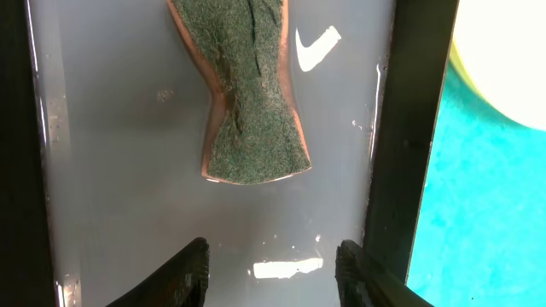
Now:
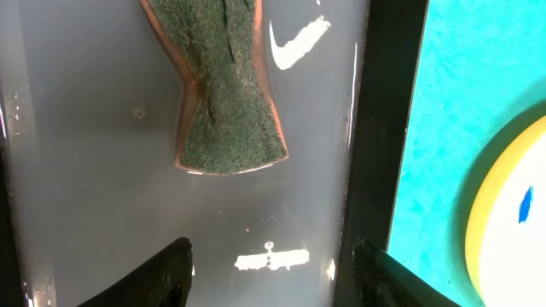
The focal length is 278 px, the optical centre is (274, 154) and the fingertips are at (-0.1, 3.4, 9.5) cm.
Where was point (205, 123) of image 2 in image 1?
[232, 134]
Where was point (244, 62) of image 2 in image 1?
[270, 76]
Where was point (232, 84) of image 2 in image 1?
[258, 97]
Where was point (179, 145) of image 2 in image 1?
[206, 154]
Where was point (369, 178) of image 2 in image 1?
[392, 190]
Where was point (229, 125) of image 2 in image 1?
[255, 137]
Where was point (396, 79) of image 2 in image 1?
[421, 93]
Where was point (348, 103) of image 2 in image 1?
[371, 114]
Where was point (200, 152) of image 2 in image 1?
[226, 162]
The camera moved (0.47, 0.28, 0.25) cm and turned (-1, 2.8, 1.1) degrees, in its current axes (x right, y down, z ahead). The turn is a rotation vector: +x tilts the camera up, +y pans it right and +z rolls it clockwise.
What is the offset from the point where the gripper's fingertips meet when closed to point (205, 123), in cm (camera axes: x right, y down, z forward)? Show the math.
Match in image 1: (232, 134)
Lens distortion: small, but the parallax is too slight for a reliable depth
Depth ≈ 12.0 cm
Right of the camera = (x − centre x) × depth / focal length = (205 − 274) × 12.0 / 278 = -3.0 cm
Down from the camera = (y − centre y) × depth / focal length = (123 − 154) × 12.0 / 278 = -1.3 cm
From the fingertips = (right, down, depth) − fingertips = (-3.0, -1.3, 12.0) − (-0.1, 3.4, 9.5) = (-2.9, -4.7, 2.5) cm
Would closing now pinch that exact spot? no
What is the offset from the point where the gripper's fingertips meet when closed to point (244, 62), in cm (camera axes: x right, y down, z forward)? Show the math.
Match in image 1: (270, 76)
Lens distortion: small
Without the rotation = (270, 76) rotated by (1, -2.8, -1.1) degrees = (255, 71)
Shift in x = 255 − 244 = 11 px
Pixels from centre = 255 − 274 = -19 px
Depth = (focal length × move right − pixels from centre × move ahead) / shift = (278 × 0.47 − (-19) × 0.25) / 11 = (130.66 − (-4.75)) / 11 = 135.41 / 11 = 12.3 cm
Right of the camera = (x − centre x) × depth / focal length = (244 − 274) × 12.3 / 278 = -1.3 cm
Down from the camera = (y − centre y) × depth / focal length = (62 − 154) × 12.3 / 278 = -4.1 cm
From the fingertips = (right, down, depth) − fingertips = (-1.3, -4.1, 12.3) − (-0.1, 3.4, 9.5) = (-1.2, -7.5, 2.8) cm
Would closing now pinch that exact spot? no
